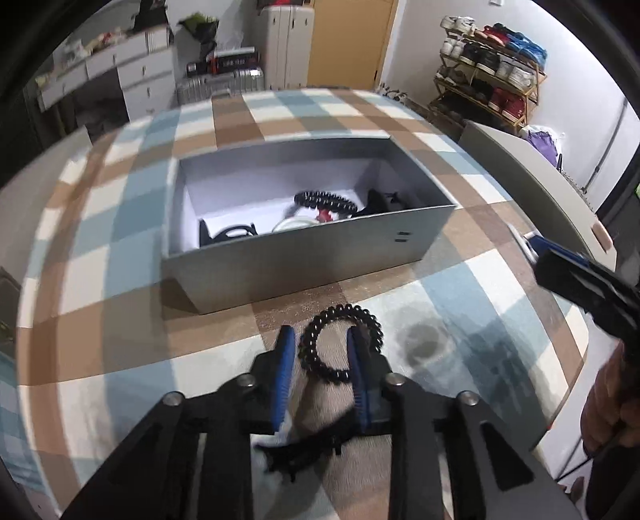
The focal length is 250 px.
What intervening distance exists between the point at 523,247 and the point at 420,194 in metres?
0.194

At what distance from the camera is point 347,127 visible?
0.331 meters

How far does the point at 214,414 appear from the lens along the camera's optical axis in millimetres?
62

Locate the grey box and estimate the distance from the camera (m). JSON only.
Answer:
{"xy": [303, 256], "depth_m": 0.138}

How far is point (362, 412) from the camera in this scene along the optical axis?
0.073 m

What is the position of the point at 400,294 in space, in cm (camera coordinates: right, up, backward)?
(6.1, -1.6, -18.1)

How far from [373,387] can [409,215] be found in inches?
4.03

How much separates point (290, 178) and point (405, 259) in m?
0.118

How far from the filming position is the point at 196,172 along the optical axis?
16.1 cm

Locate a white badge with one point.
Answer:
(296, 223)

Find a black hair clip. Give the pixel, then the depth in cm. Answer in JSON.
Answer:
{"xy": [303, 444], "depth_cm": 11.1}

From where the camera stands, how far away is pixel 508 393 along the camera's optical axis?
0.140m

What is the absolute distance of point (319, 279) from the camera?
0.167 m

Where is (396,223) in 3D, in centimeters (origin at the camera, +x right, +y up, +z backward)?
(4.5, 3.0, -14.1)

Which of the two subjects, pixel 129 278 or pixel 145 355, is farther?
pixel 129 278

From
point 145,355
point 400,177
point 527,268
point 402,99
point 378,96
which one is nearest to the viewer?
point 145,355

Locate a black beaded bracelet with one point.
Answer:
(340, 311)

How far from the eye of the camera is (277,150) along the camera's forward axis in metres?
0.173

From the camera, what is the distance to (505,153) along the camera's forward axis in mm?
314

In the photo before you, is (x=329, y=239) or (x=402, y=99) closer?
(x=329, y=239)

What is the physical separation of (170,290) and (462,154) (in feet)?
1.547
